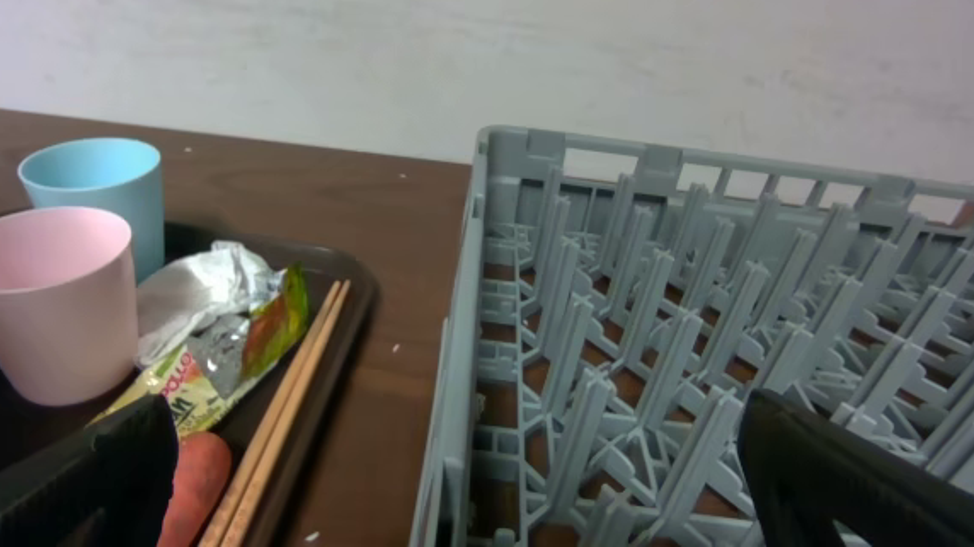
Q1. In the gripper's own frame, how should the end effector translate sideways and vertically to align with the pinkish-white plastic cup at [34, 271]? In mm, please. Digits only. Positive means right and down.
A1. [-226, 65]

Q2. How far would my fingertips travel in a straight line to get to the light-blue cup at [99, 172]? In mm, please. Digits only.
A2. 363

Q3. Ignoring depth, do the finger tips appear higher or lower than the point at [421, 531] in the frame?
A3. higher

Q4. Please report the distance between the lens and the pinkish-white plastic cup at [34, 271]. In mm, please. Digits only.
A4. 290

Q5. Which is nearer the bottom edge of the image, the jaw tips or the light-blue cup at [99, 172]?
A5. the jaw tips

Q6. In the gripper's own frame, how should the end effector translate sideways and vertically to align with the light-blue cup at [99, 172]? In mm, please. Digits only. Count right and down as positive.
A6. [-238, 39]

